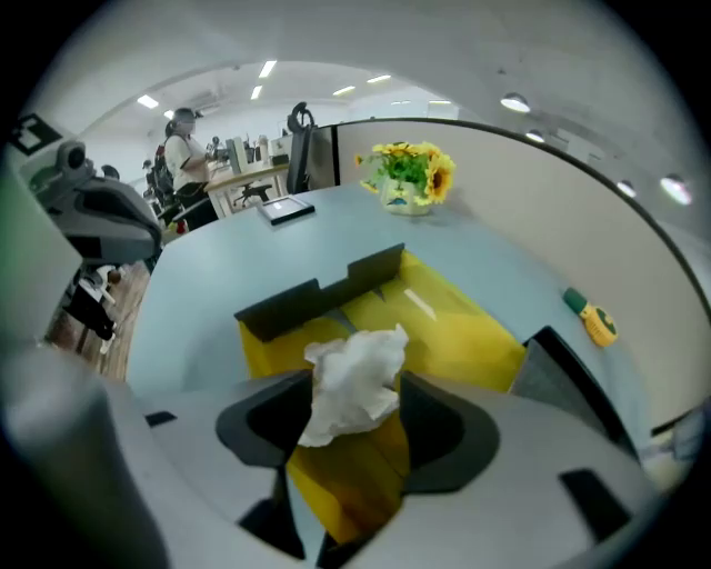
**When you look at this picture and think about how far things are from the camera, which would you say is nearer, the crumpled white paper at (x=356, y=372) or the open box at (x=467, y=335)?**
Looks like the crumpled white paper.

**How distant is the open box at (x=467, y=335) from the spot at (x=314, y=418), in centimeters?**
Just about 15.9 centimeters.

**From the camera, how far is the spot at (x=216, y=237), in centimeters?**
I'd estimate 32.9 centimeters.

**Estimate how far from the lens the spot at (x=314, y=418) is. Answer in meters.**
The camera is 0.099 meters from the spot at (x=314, y=418).

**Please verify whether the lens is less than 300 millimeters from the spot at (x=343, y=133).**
No

